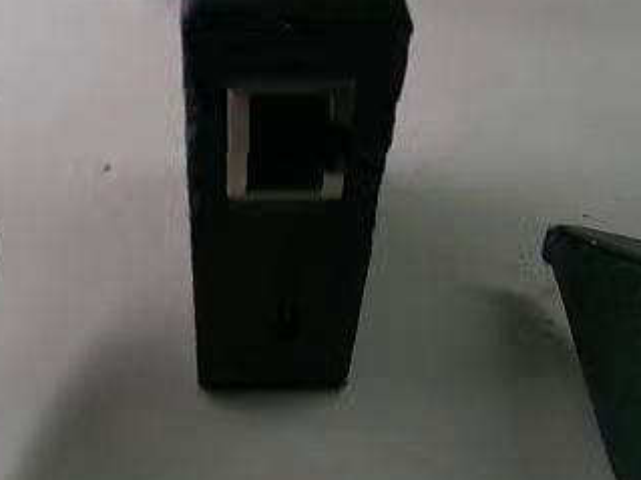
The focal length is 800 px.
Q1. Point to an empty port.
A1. (286, 141)

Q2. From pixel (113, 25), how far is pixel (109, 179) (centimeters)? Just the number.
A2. 4.5

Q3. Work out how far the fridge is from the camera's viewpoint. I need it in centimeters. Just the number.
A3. not in view

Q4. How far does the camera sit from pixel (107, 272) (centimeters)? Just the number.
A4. 11.2

